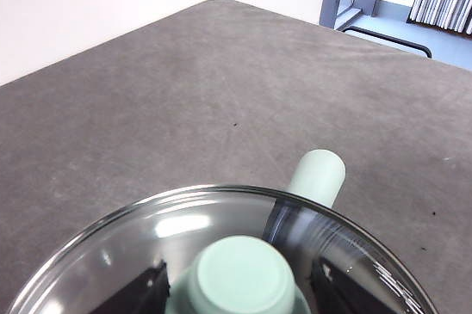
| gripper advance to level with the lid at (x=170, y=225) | 5 centimetres |
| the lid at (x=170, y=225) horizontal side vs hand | left |
